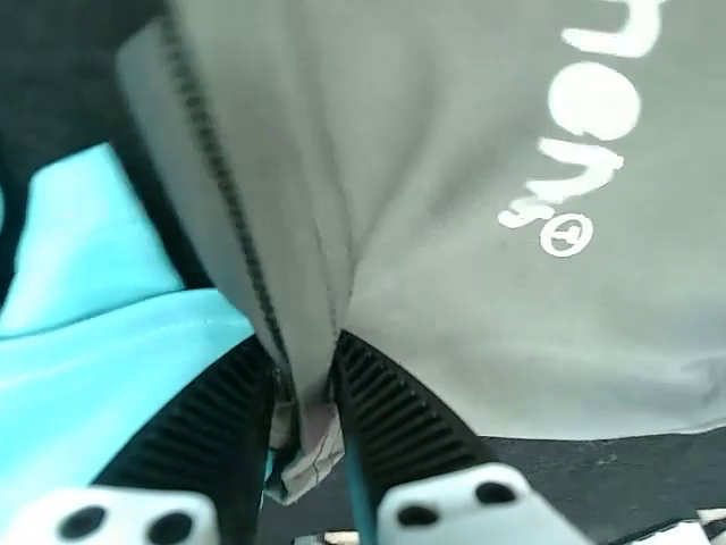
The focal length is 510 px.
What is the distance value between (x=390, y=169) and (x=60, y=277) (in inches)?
3.13

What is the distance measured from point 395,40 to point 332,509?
0.213 m

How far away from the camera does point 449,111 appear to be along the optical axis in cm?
11.5

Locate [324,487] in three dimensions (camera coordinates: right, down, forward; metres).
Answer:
(-0.017, 0.097, 0.231)

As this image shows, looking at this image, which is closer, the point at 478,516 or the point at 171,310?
the point at 478,516

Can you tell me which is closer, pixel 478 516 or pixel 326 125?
pixel 478 516

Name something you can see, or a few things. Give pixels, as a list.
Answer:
- turquoise shirt [91, 340]

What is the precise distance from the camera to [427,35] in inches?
4.16

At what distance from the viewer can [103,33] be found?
3.96 inches

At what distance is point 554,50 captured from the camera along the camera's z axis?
4.37 inches

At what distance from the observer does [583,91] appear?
0.117m

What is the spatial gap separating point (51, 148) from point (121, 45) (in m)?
0.031

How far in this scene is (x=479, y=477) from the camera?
8.0 centimetres

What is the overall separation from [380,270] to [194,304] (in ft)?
0.158

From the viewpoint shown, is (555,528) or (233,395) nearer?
(555,528)

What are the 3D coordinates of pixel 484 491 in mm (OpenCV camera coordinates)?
(19, 34, 79)

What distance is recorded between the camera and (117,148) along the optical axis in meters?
0.113

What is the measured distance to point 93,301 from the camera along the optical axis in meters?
0.121
